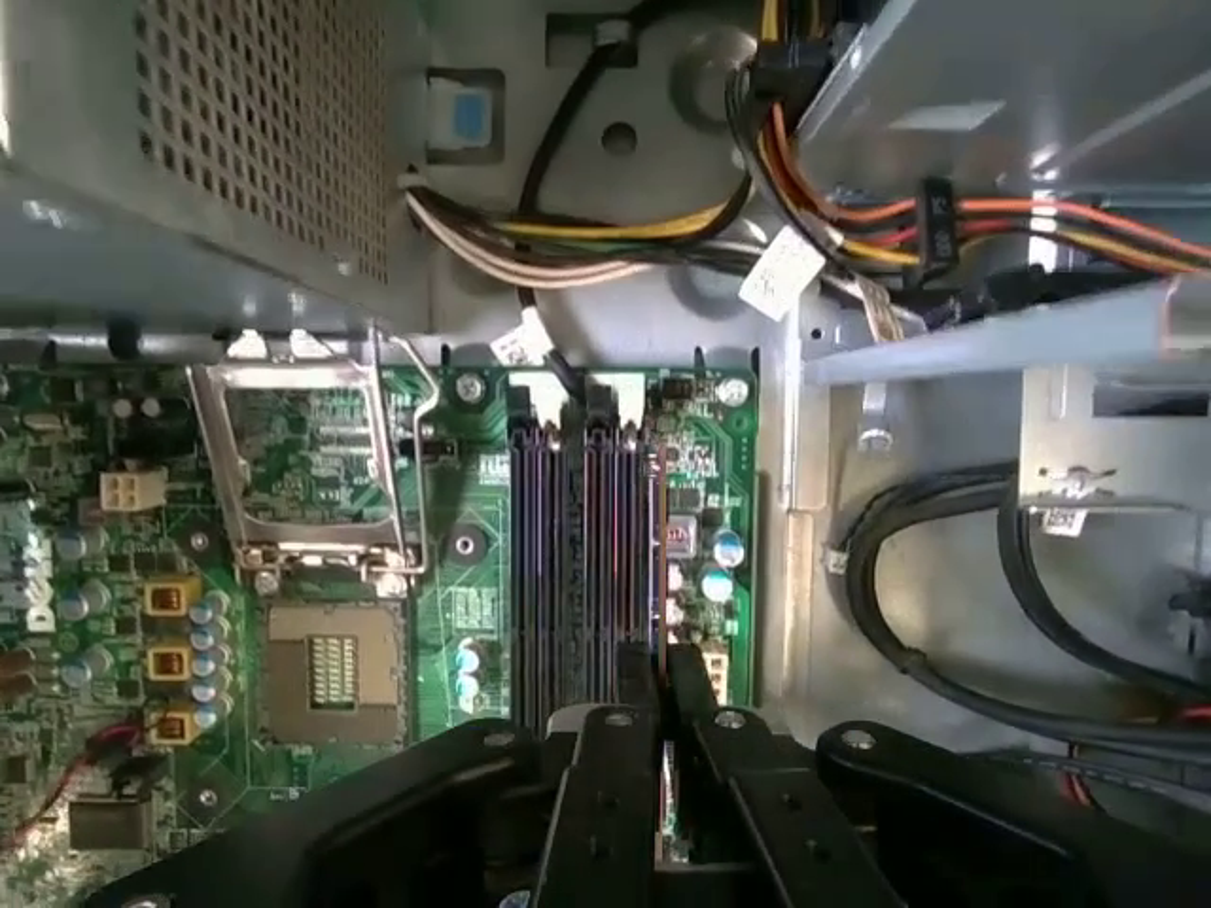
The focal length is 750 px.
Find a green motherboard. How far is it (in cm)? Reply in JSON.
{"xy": [114, 568], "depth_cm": 20.7}
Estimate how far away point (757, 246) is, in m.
0.20
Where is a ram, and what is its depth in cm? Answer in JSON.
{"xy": [661, 549], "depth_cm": 19.9}
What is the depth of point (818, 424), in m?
0.21
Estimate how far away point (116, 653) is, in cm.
20.9
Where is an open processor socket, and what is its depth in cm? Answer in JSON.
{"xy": [332, 672], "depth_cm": 21.0}
